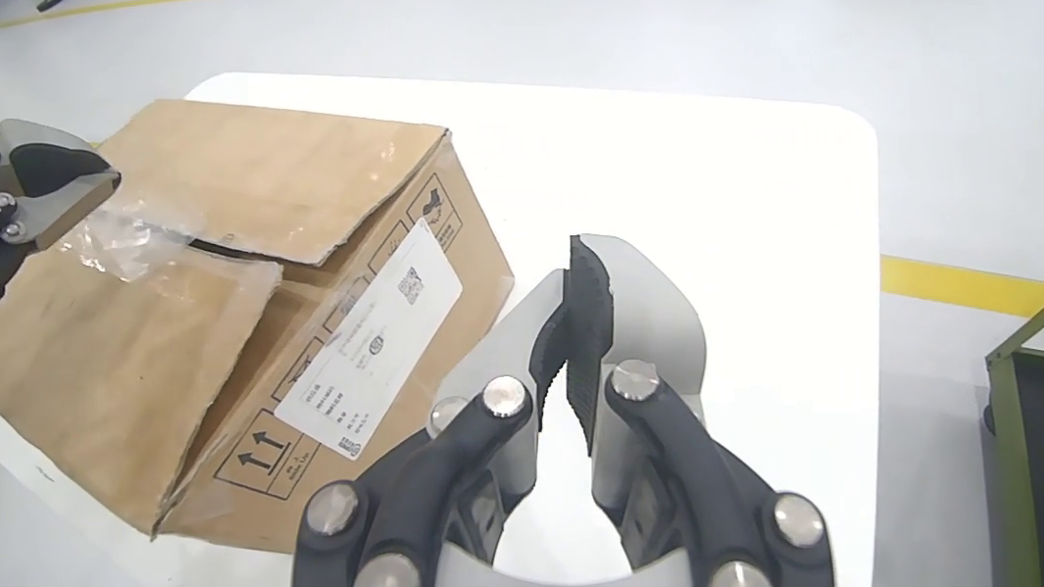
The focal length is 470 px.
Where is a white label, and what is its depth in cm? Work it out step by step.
Pixel: (377, 332)
Edges: (308, 436), (449, 262)
Size in the image = √((449 - 308)² + (436 - 262)²) = 224 px
Actual size ≈ 12.9 cm
Depth = focal length × actual size / size in the image = 470 × 12.9 / 224 = 27.1 cm
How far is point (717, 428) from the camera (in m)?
0.31
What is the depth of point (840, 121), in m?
0.46
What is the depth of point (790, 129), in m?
0.47
